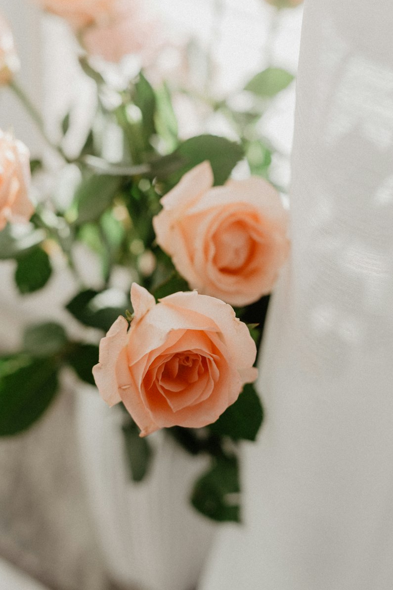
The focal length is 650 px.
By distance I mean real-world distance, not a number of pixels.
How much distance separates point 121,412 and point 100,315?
161mm

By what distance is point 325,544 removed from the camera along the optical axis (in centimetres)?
52

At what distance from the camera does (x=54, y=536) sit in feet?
3.31

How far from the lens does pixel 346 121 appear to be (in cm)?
37

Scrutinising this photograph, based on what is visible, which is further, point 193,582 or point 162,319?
point 193,582

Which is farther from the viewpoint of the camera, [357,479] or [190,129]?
[190,129]

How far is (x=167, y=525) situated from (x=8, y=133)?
0.52 m

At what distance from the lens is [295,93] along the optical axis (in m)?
0.38

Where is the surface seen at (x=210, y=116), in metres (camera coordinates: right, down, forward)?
(0.01, -0.17, 0.62)

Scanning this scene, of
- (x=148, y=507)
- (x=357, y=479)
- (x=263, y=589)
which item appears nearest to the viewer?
(x=357, y=479)

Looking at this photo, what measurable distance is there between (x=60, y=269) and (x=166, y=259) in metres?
0.40

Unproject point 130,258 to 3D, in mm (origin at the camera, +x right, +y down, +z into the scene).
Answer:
(-62, -35, 610)

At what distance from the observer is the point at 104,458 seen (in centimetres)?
72

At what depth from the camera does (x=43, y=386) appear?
576 millimetres

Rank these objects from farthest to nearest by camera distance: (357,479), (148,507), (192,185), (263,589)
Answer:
(148,507), (263,589), (357,479), (192,185)

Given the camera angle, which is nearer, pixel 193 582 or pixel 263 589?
pixel 263 589

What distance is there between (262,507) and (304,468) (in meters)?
0.08

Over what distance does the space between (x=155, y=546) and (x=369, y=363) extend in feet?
1.59

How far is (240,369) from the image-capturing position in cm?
32

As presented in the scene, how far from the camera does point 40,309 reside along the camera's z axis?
3.78 feet

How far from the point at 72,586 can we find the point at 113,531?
206mm

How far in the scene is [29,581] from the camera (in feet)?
3.13

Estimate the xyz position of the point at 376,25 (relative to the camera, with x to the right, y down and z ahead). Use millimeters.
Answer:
(95, -141, 337)
